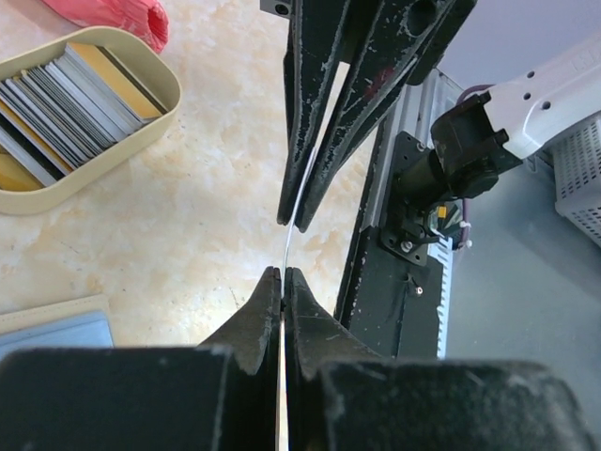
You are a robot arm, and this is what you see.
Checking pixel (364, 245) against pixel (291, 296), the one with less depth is pixel (291, 296).
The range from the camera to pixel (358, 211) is 488 millimetres.
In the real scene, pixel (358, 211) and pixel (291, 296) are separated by 383 millimetres, point to point.
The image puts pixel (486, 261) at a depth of 566 millimetres.
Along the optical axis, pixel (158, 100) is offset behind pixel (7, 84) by 75 millimetres.
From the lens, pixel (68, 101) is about 309 millimetres away.
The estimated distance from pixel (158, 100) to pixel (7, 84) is 117 millimetres.
